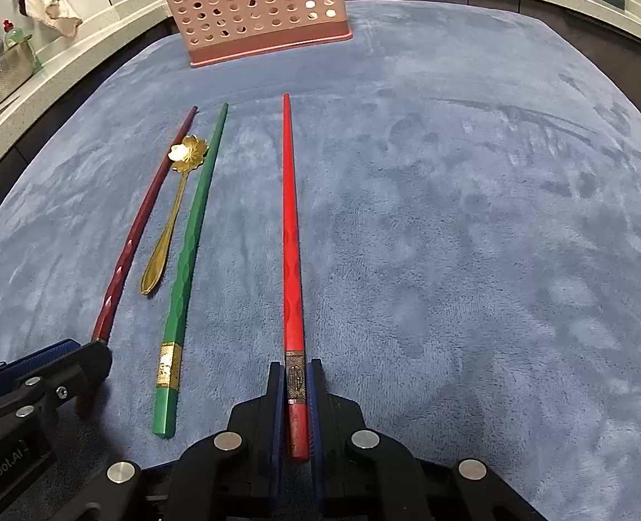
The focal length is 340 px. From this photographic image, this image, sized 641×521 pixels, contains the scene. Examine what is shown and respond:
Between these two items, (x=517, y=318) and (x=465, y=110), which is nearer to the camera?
(x=517, y=318)

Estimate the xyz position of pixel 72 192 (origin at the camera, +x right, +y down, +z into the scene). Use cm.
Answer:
(-20.4, -6.2, 23.1)

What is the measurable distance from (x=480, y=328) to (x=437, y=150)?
110 millimetres

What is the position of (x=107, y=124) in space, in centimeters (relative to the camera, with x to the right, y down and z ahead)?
(-22.2, -15.1, 29.7)

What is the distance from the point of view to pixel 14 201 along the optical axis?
261mm

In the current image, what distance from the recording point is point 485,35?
0.30 meters

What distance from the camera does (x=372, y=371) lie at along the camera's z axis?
0.12 meters

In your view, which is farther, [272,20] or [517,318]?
[272,20]

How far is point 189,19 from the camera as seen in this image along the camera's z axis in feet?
0.94

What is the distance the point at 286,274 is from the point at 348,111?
135 mm

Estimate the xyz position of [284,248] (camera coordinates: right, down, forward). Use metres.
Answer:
(-0.016, -0.005, 0.155)

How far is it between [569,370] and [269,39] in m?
0.38

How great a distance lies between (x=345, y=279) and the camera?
0.474 ft

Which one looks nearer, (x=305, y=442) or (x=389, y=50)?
(x=305, y=442)

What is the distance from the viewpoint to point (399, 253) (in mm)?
148

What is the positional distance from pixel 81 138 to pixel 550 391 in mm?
439

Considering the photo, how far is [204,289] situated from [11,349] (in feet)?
0.49

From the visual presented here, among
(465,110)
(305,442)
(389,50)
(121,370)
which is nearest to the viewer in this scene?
(305,442)

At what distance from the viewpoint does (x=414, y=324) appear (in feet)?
0.42

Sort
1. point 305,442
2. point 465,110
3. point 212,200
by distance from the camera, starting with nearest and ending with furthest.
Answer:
point 305,442
point 212,200
point 465,110

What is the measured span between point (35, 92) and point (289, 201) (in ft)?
1.61

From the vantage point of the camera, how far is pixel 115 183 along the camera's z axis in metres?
0.22

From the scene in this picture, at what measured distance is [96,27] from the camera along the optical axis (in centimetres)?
60.1
